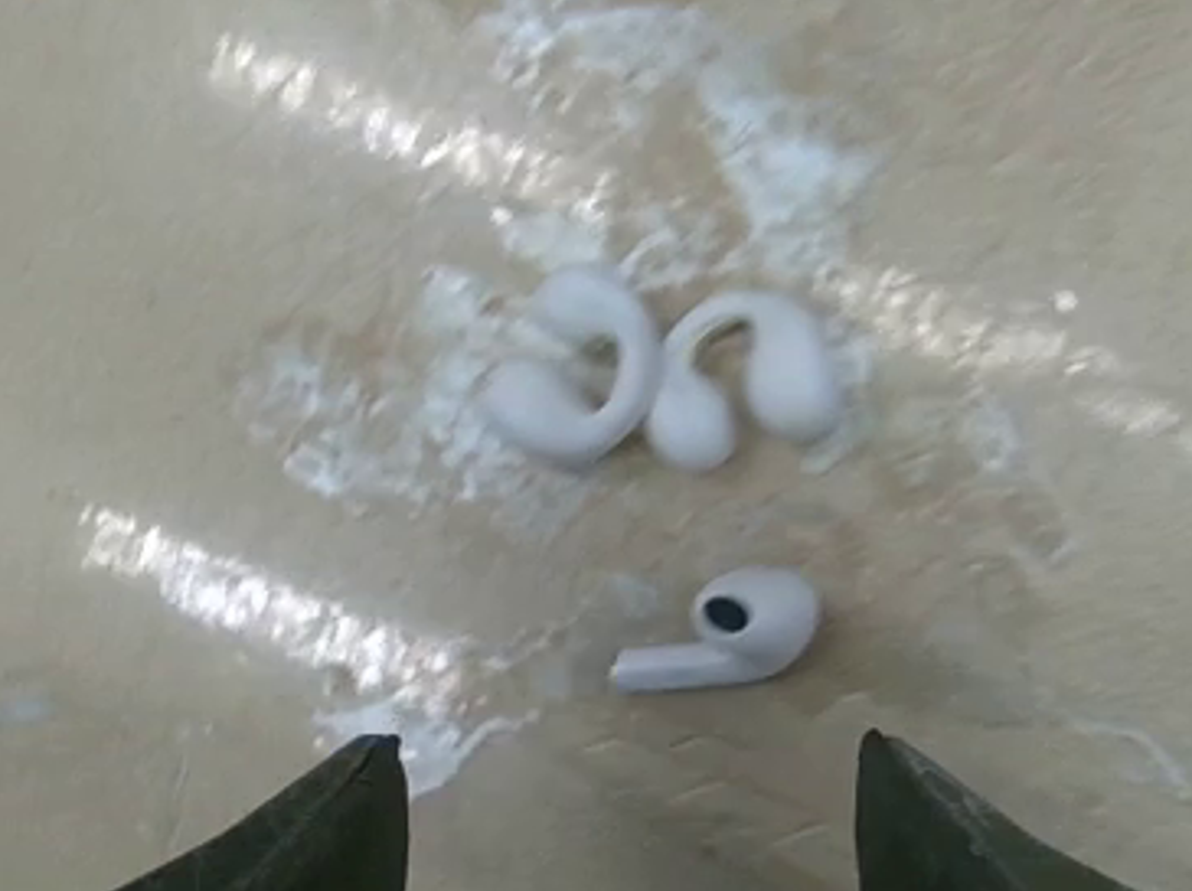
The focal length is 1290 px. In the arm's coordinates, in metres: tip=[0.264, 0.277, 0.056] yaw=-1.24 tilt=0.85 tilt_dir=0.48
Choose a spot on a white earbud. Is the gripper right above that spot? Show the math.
White earbud: at (759, 615)
Where the gripper would land: (681, 722)
Gap right in the image ≈ 0.012 m
Gap up in the image ≈ 0.016 m
Image right, in the arm's axes = (cos(yaw), sin(yaw)) = (cos(-1.24), sin(-1.24)) = (0.325, -0.946)
Image up, in the arm's axes = (-sin(yaw), cos(yaw)) = (0.946, 0.325)
Move = gap right · image right + gap up · image up = 0.012 · (0.325, -0.946) + 0.016 · (0.946, 0.325) = (0.019, -0.006) m
New position = tip + move = (0.264, 0.277) + (0.019, -0.006) = (0.283, 0.271) m
Length of the move = √(0.019² + (-0.006)²) = 0.01992 m
Lined up (within 0.02 m)? 0.01992 < 0.02, so yes
